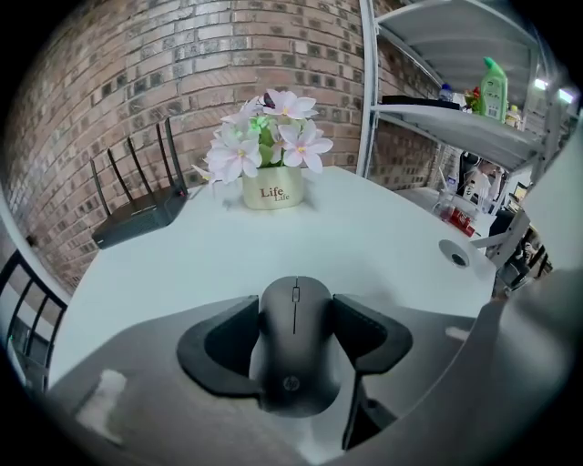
Depth of the mouse located at (x=293, y=339) from the viewer?
=> 3.6 in
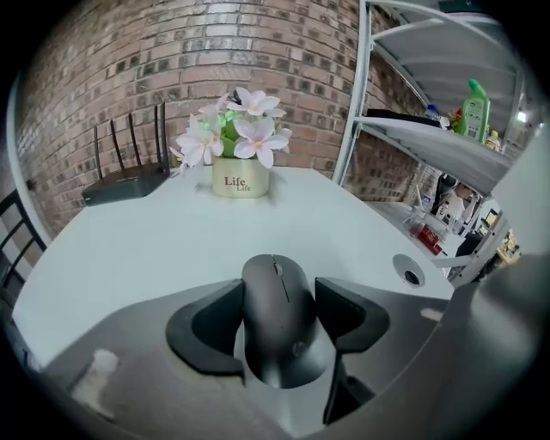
Depth of the dark wireless mouse located at (x=273, y=296) from the viewer?
=> 3.8 in
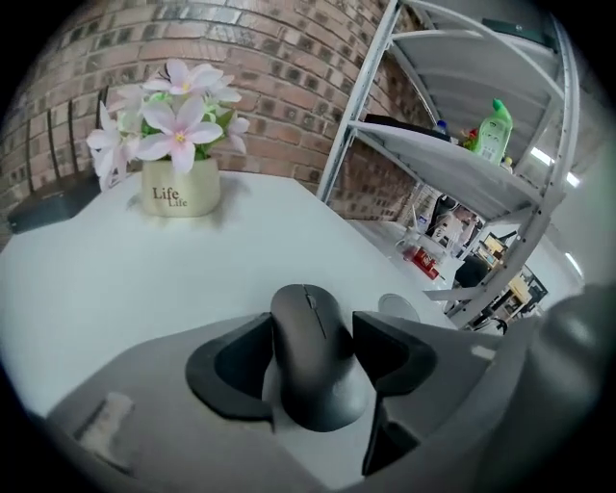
Depth of the black mouse located at (x=310, y=351) from the viewer?
=> 3.4 in
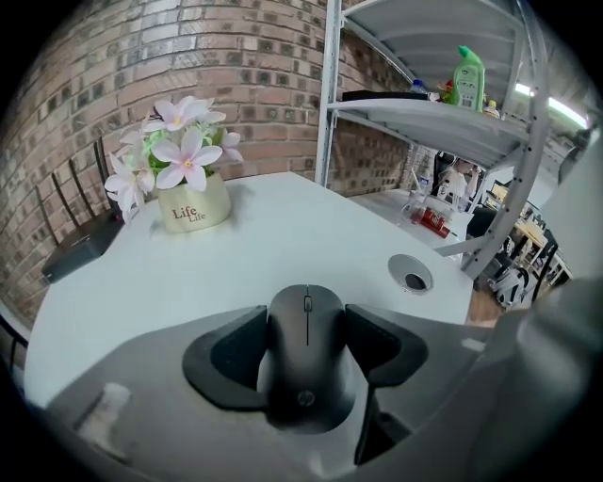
Depth of the white table located at (x=284, y=236) from the viewer?
=> 7.9 in
